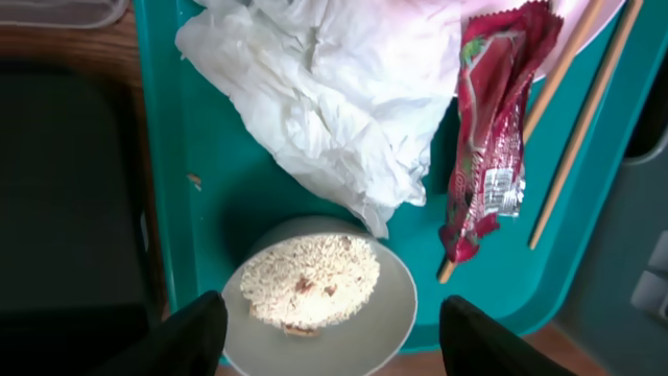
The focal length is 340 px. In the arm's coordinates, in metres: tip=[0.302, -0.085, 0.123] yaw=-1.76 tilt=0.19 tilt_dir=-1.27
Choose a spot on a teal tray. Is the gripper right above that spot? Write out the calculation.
Teal tray: at (172, 157)
Where the gripper would land: (301, 178)
Error right in the image ≈ -0.072 m
Error up in the image ≈ 0.014 m
Image right, in the arm's axes = (cos(yaw), sin(yaw)) = (cos(-1.76), sin(-1.76)) = (-0.188, -0.982)
Image up, in the arm's axes = (-sin(yaw), cos(yaw)) = (0.982, -0.188)
Move = error right × image right + error up × image up = -0.072 × (-0.188, -0.982) + 0.014 × (0.982, -0.188) = (0.027, 0.068) m
Target = tip + move = (0.302, -0.085) + (0.027, 0.068) = (0.329, -0.017) m
Length of the move = √(0.027² + 0.068²) = 0.073 m
Lined up (within 0.02 m)? 0.073 ≥ 0.02, so no
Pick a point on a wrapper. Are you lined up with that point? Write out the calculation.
Wrapper: at (485, 137)
Where the gripper would land: (301, 178)
Error right in the image ≈ 0.092 m
Error up in the image ≈ 0.030 m
Image right, in the arm's axes = (cos(yaw), sin(yaw)) = (cos(-1.76), sin(-1.76)) = (-0.188, -0.982)
Image up, in the arm's axes = (-sin(yaw), cos(yaw)) = (0.982, -0.188)
Move = error right × image right + error up × image up = 0.092 × (-0.188, -0.982) + 0.030 × (0.982, -0.188) = (0.012, -0.096) m
Target = tip + move = (0.302, -0.085) + (0.012, -0.096) = (0.314, -0.181) m
Length of the move = √(0.012² + (-0.096)²) = 0.097 m
Lined up (within 0.02 m)? 0.097 ≥ 0.02, so no
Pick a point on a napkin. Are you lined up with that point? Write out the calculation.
Napkin: at (334, 95)
Where the gripper would land: (301, 178)
Error right in the image ≈ 0.017 m
Error up in the image ≈ 0.048 m
Image right, in the arm's axes = (cos(yaw), sin(yaw)) = (cos(-1.76), sin(-1.76)) = (-0.188, -0.982)
Image up, in the arm's axes = (-sin(yaw), cos(yaw)) = (0.982, -0.188)
Move = error right × image right + error up × image up = 0.017 × (-0.188, -0.982) + 0.048 × (0.982, -0.188) = (0.044, -0.026) m
Target = tip + move = (0.302, -0.085) + (0.044, -0.026) = (0.346, -0.111) m
Length of the move = √(0.044² + (-0.026)²) = 0.051 m
Lined up (within 0.02 m)? 0.051 ≥ 0.02, so no
